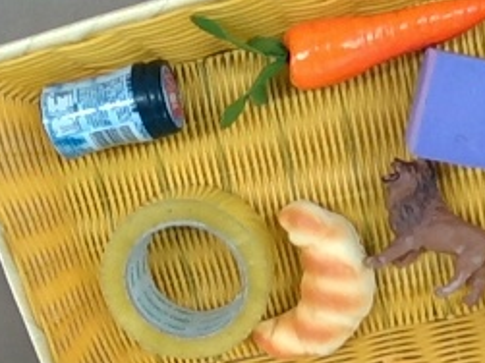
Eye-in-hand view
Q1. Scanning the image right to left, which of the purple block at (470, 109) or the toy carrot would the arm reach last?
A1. the toy carrot

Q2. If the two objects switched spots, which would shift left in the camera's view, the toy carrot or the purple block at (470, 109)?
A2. the purple block

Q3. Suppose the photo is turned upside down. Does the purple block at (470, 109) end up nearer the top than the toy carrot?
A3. yes

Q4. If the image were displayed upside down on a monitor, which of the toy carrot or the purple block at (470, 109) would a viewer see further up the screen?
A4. the purple block

